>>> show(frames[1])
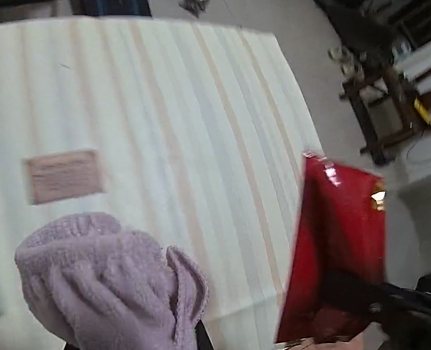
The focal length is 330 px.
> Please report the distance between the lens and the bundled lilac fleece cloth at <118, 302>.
77 mm.
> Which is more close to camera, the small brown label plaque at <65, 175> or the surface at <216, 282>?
The small brown label plaque at <65, 175>.
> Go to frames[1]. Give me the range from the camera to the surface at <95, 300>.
75 mm.
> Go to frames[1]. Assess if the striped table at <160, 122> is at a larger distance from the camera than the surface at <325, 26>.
No.
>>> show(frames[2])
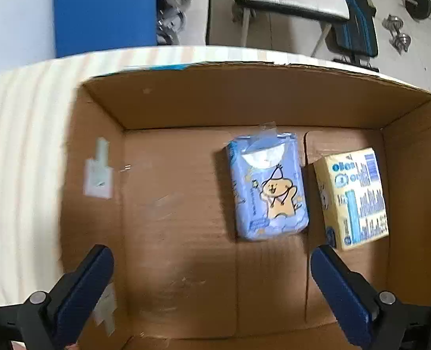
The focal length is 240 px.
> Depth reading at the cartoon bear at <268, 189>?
218 mm.
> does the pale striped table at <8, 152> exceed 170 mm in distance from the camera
Yes.
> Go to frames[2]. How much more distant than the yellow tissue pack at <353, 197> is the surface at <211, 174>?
46 mm.
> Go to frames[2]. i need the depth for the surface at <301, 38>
1045 mm.
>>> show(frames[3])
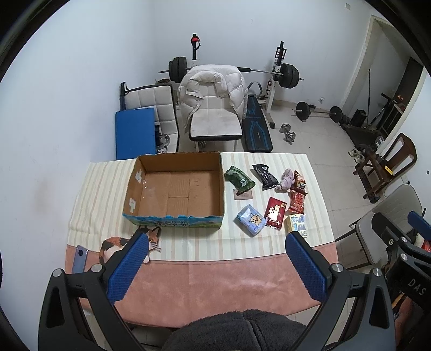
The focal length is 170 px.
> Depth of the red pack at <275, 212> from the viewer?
594 mm.
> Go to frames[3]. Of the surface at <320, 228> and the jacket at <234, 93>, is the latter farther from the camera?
Yes.
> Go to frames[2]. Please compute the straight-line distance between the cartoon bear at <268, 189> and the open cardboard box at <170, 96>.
118 mm.
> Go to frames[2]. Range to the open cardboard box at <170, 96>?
183 mm.
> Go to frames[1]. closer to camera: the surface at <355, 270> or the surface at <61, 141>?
The surface at <355, 270>.
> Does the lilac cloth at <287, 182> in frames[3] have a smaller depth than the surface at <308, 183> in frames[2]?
No.
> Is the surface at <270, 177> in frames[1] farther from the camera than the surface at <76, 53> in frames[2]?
No.
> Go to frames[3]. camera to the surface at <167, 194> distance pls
620 mm.
